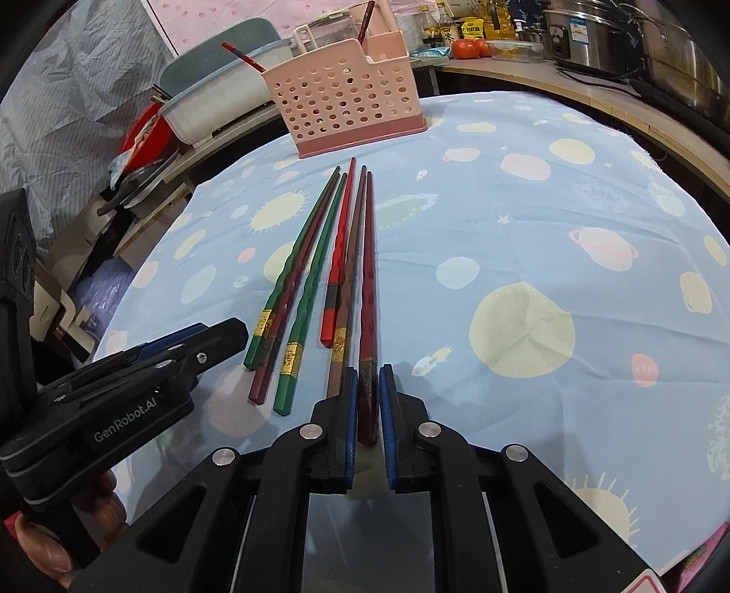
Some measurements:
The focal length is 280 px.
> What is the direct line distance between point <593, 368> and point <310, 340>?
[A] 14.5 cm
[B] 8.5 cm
[A] 14.5 cm
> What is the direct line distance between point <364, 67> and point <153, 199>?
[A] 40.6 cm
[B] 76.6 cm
[B] 76.6 cm
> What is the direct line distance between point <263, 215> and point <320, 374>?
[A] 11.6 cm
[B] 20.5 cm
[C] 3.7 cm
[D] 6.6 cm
[B] 20.5 cm
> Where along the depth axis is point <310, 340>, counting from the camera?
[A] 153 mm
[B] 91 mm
[A] 153 mm
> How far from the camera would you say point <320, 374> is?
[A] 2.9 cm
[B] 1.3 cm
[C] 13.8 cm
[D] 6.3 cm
[C] 13.8 cm
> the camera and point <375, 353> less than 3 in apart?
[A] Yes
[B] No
[B] No
